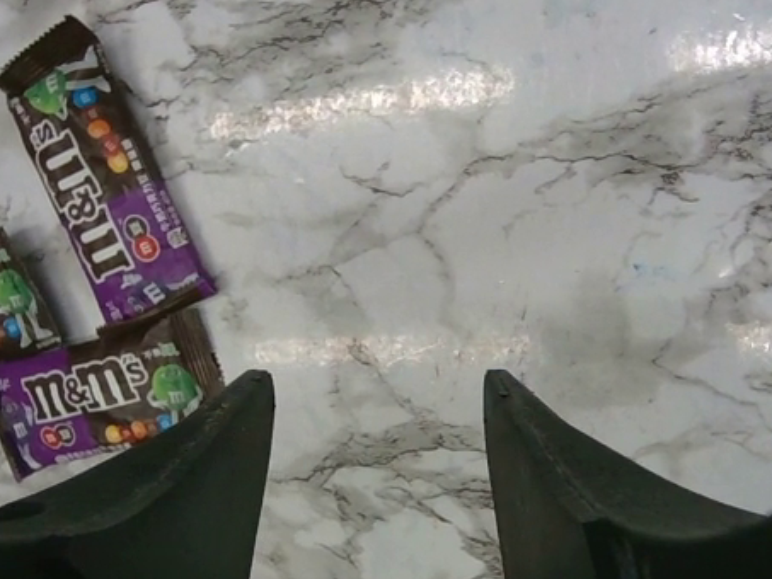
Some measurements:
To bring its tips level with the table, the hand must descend 0.12 m.
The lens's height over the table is 0.25 m.
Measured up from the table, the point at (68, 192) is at 0.02 m.
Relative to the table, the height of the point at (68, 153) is 0.02 m.
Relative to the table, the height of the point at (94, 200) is 0.02 m.
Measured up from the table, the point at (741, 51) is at 0.00 m.
